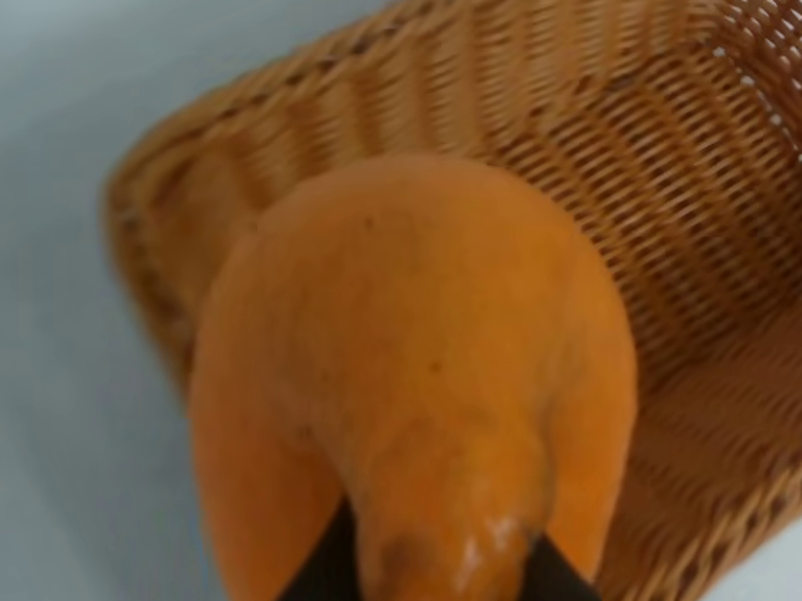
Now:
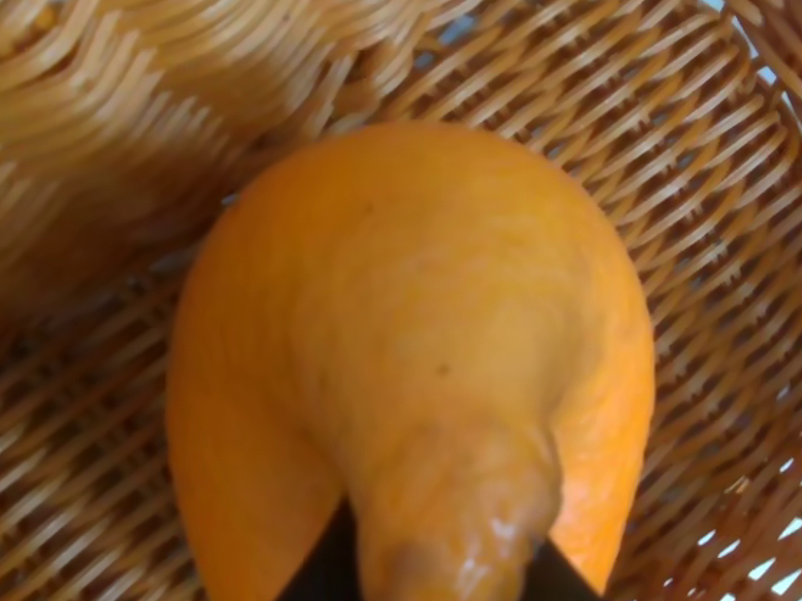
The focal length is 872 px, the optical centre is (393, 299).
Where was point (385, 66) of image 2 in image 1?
[587, 89]
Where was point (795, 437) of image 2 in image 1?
[791, 297]
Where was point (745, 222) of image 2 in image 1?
[762, 184]
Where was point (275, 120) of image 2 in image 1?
[541, 100]
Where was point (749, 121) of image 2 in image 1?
[764, 137]
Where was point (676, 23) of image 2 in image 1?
[726, 88]
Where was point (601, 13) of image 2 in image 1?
[688, 79]
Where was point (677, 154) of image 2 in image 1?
[726, 147]
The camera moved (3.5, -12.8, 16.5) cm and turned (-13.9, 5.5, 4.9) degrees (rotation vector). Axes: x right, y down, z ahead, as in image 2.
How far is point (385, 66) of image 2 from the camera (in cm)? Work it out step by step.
In image 1: (587, 89)
Lens distortion: small
With the camera's turn undone = (587, 89) rotated by (13.9, -5.5, -4.9) degrees = (485, -162)
Shift in y = -162 - 66 = -228 px
Pixels from centre = -162 - 299 = -461 px
Depth = (focal length * move down - pixels from centre * move ahead) / shift = (872 * (-12.8) - (-461) * 16.5) / (-228) = (-11161.6 - (-7606.5)) / (-228) = -3555.1 / (-228) = 15.6 cm
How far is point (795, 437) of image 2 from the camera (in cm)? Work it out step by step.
In image 1: (791, 297)
Lens distortion: small
With the camera's turn undone = (791, 297) rotated by (13.9, -5.5, -4.9) degrees = (695, 55)
Shift in y = 55 - 437 = -382 px
Pixels from centre = 55 - 299 = -244 px
Depth = (focal length * move down - pixels from centre * move ahead) / shift = (872 * (-12.8) - (-244) * 16.5) / (-382) = (-11161.6 - (-4026)) / (-382) = -7135.6 / (-382) = 18.7 cm
